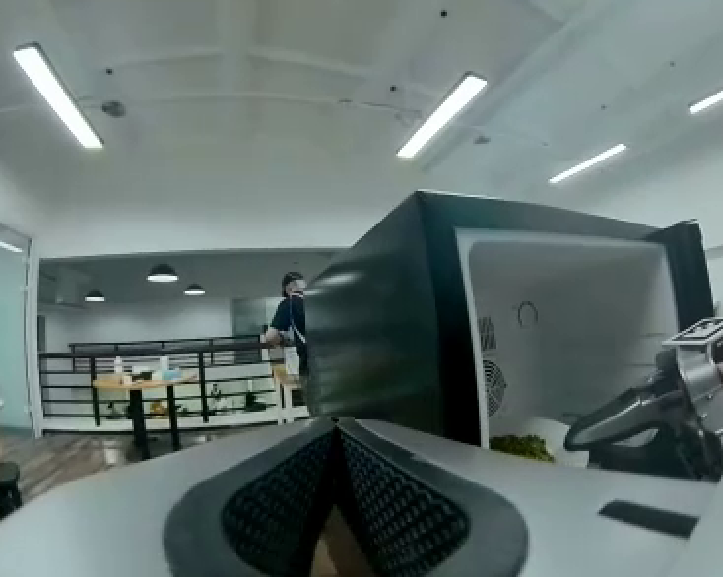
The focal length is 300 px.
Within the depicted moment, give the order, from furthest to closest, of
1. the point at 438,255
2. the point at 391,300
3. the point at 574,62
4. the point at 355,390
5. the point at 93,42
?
the point at 574,62 > the point at 93,42 > the point at 355,390 > the point at 391,300 > the point at 438,255

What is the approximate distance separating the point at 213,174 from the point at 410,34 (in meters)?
2.69

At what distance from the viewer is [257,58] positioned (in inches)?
93.03

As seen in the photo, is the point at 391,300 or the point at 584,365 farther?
the point at 584,365

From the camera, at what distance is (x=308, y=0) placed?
1853 millimetres

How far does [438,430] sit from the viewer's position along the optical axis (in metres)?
0.15

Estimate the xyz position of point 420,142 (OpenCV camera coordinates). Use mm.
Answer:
(599, -1420, 2717)

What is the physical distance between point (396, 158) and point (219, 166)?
2479 millimetres

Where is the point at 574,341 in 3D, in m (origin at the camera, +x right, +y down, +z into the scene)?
(0.345, 0.088, 0.433)

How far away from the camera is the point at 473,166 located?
447.8cm

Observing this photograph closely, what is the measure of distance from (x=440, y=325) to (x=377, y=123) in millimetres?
3969

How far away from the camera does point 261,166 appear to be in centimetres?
343.0

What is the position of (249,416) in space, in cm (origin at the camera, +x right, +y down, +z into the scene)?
(-135.0, 159.5, 335.1)

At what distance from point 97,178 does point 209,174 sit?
1.46m

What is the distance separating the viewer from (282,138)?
354.0 cm

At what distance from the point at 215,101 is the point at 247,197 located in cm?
119.3

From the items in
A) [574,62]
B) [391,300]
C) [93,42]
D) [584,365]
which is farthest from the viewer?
[574,62]

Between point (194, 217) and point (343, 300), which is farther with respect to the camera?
point (194, 217)

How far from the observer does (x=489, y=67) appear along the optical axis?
2616 millimetres

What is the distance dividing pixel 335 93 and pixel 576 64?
2.70m

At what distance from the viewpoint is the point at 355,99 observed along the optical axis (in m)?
3.09

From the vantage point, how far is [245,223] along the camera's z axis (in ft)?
10.97

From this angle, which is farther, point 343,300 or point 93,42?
point 93,42
